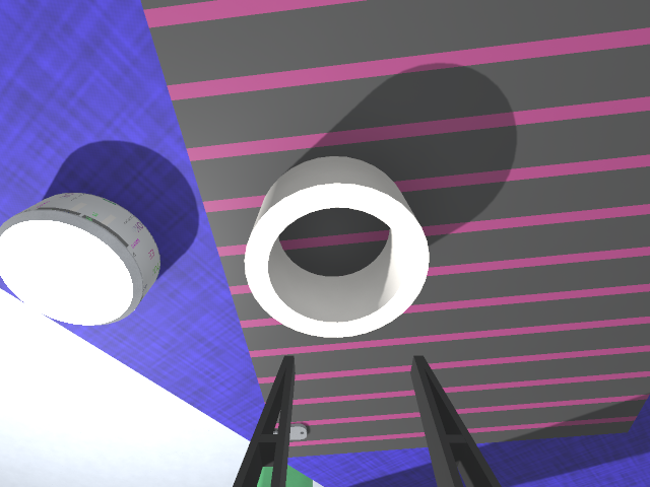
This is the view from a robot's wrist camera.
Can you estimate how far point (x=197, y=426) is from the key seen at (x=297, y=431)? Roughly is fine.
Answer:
152 centimetres
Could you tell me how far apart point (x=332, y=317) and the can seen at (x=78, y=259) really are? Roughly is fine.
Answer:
15 centimetres
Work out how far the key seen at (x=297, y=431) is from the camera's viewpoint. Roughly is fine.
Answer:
34 centimetres
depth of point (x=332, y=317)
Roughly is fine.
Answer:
21 centimetres
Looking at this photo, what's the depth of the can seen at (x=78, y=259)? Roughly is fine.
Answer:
20 centimetres
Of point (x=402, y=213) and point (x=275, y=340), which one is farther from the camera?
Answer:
point (x=275, y=340)
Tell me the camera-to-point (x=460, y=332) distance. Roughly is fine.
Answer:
28 centimetres
